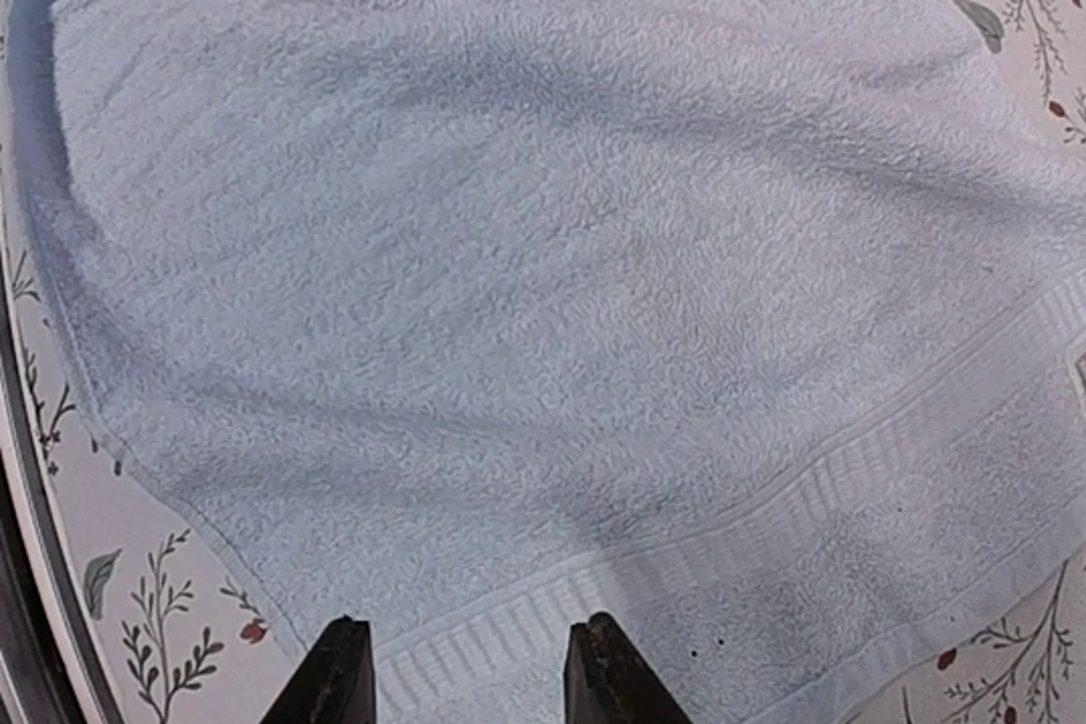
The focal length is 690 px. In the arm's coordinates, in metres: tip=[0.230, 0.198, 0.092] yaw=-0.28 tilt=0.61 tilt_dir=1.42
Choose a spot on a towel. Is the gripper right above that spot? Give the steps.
Towel: pixel (549, 227)
Spot straight below the gripper: (496, 540)
Gap right in the image ≈ 0.017 m
Gap up in the image ≈ 0.085 m
Image right, in the arm's axes = (cos(yaw), sin(yaw)) = (cos(-0.28), sin(-0.28)) = (0.961, -0.276)
Image up, in the arm's axes = (-sin(yaw), cos(yaw)) = (0.276, 0.961)
Move = gap right × image right + gap up × image up = 0.017 × (0.961, -0.276) + 0.085 × (0.276, 0.961) = (0.040, 0.077) m
Goal = tip + move = (0.230, 0.198) + (0.040, 0.077) = (0.270, 0.275) m
Distance to move = √(0.040² + 0.077²) = 0.087 m
Lined up (within 0.02 m)? 0.087 ≥ 0.02, so no
